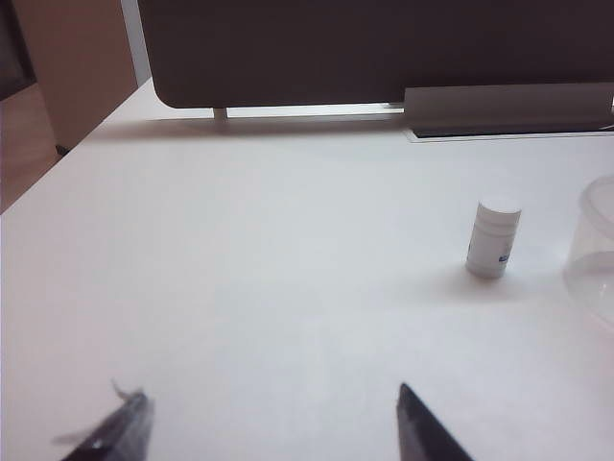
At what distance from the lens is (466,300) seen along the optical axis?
34.6 cm

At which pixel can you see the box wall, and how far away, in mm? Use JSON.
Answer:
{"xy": [595, 258], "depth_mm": 325}

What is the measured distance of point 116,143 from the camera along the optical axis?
26.30 inches

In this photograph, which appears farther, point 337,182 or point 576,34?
point 576,34

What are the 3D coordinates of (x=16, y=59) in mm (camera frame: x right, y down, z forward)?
(-2512, -1452, 3662)

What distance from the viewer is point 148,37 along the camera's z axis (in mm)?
672

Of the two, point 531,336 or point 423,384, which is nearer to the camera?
point 423,384

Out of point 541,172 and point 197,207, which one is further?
point 541,172

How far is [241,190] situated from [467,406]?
35.2cm

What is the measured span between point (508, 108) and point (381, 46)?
24.5 centimetres

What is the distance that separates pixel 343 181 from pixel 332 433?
1.136 feet

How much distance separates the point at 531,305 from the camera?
341mm

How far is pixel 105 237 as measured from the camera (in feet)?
1.426

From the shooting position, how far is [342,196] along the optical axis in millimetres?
508

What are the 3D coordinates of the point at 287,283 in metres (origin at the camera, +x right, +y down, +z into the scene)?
(-0.024, 0.044, 0.368)

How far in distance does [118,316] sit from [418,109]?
1.914 ft

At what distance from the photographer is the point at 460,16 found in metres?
0.679

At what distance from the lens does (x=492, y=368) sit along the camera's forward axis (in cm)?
28.8

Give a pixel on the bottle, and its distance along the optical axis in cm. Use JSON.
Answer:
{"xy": [492, 239], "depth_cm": 35.2}
